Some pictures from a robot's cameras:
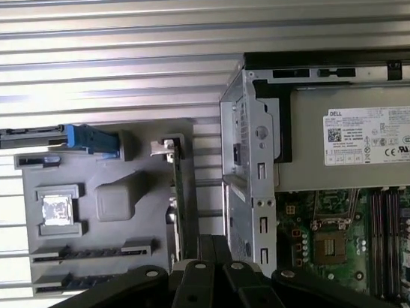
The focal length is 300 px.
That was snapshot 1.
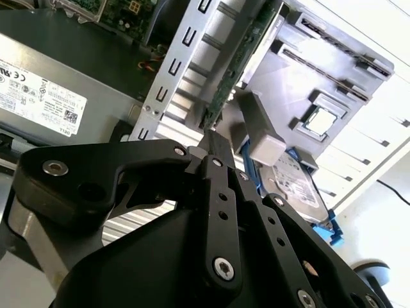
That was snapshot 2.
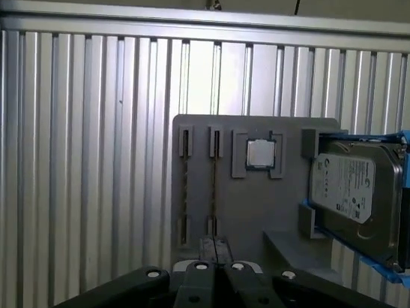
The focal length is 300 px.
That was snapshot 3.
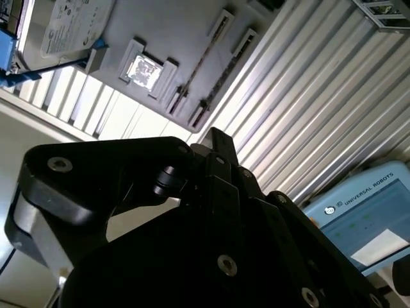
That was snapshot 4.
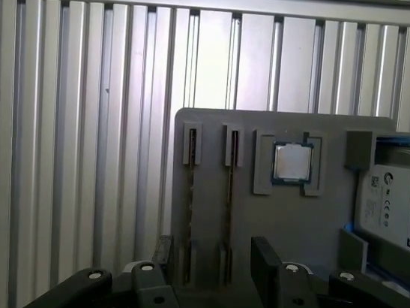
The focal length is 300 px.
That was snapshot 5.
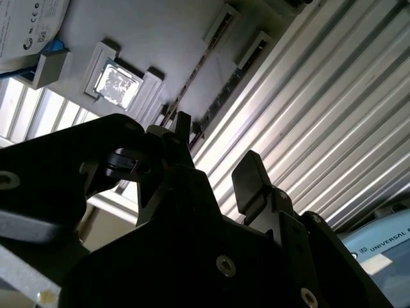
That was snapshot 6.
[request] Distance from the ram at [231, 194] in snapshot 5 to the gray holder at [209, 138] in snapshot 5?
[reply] 5.6 centimeters
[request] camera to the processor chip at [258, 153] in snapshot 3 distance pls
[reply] 35.8 centimeters
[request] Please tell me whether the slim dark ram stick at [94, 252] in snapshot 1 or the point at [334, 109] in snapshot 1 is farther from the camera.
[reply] The slim dark ram stick at [94, 252] in snapshot 1
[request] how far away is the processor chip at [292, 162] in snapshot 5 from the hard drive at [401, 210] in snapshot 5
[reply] 8.7 centimeters
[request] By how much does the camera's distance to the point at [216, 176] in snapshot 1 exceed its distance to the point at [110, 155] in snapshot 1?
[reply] 5.1 centimeters
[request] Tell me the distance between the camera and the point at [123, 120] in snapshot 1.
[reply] 37.3 centimeters
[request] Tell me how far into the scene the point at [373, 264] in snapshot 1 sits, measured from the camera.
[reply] 37.6 centimeters
